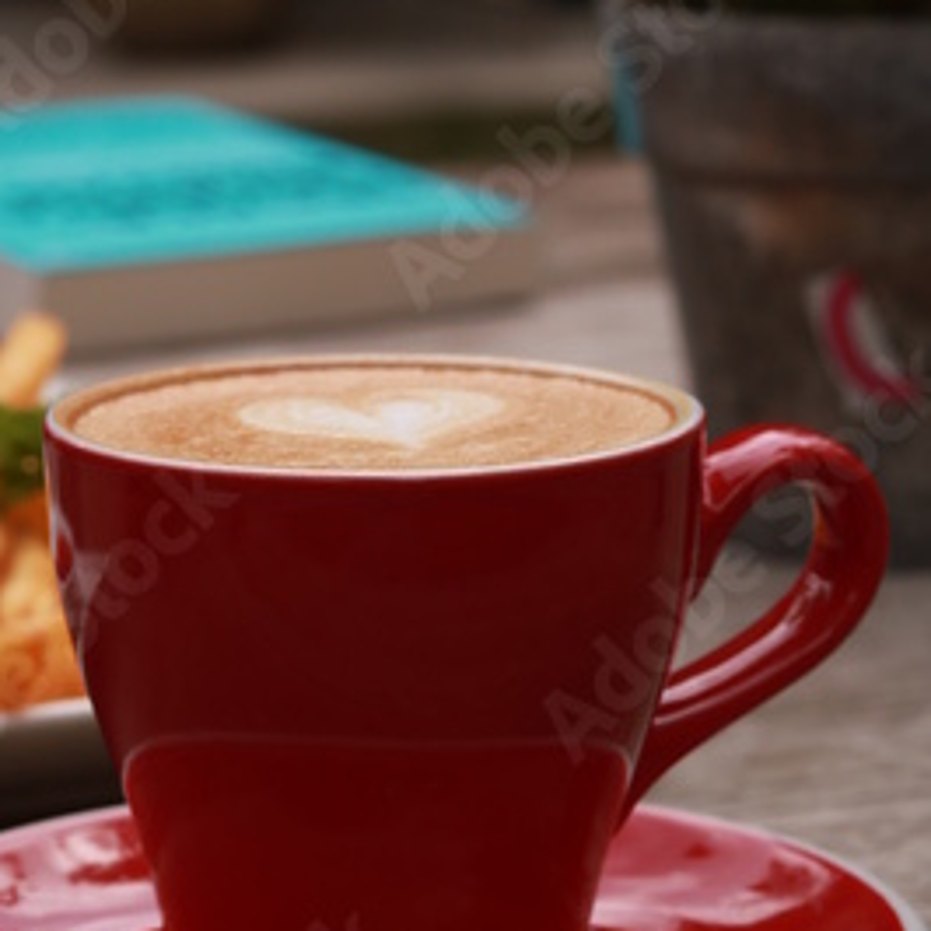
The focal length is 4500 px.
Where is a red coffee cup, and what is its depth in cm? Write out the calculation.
Position in the image: (418, 698)
Opposite edges: (138, 824), (880, 502)
Size in the image = sqrt((880 - 138)^2 + (824 - 502)^2) = 809 px
Actual size ≈ 11.1 cm
Depth = focal length * actual size / size in the image = 4500 * 11.1 / 809 = 61.7 cm
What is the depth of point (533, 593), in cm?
60.5
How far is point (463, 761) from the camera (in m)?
0.611
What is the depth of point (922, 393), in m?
0.883
